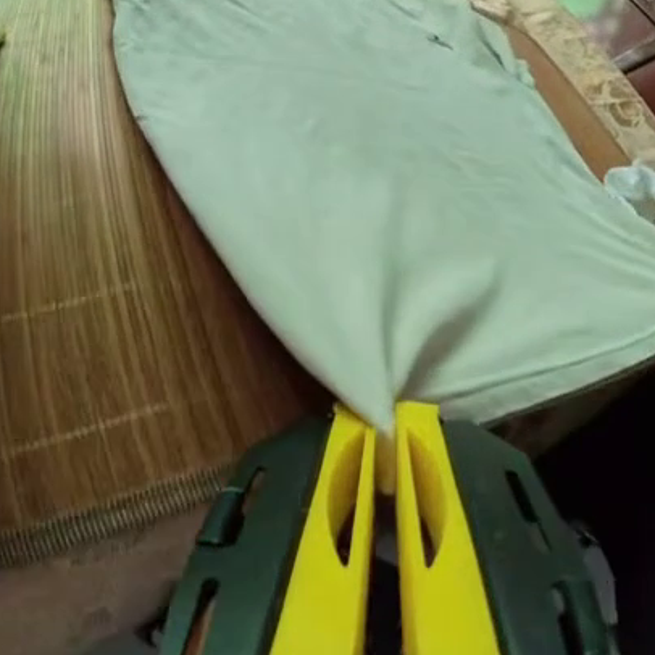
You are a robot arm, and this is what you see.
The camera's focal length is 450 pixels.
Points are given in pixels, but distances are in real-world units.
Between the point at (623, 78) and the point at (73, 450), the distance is 124.3 cm.
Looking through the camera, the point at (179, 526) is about 18.5 cm away.
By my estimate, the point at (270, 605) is 6.5 cm from the camera.
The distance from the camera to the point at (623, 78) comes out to 86.5 cm.
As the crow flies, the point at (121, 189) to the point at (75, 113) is 8.4 cm.
